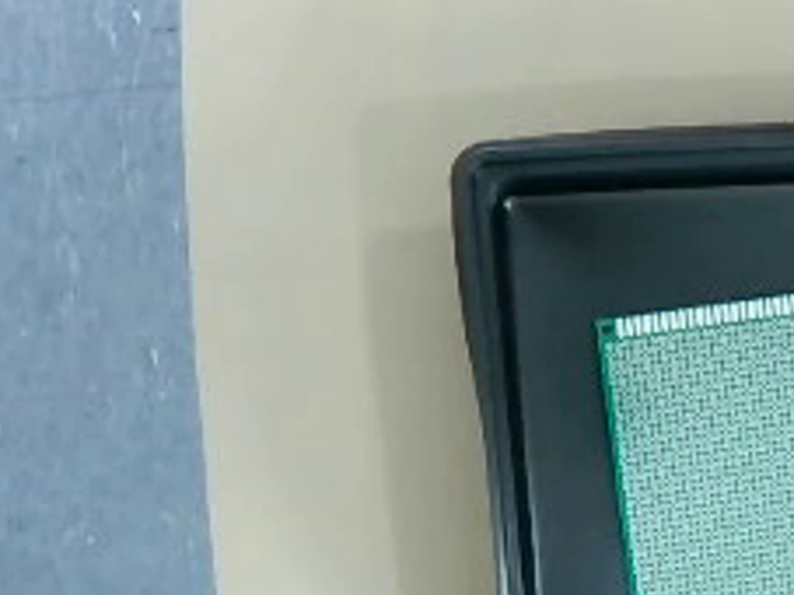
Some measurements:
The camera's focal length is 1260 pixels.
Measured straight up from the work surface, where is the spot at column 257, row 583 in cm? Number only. 0.0
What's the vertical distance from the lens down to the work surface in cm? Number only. 35.0
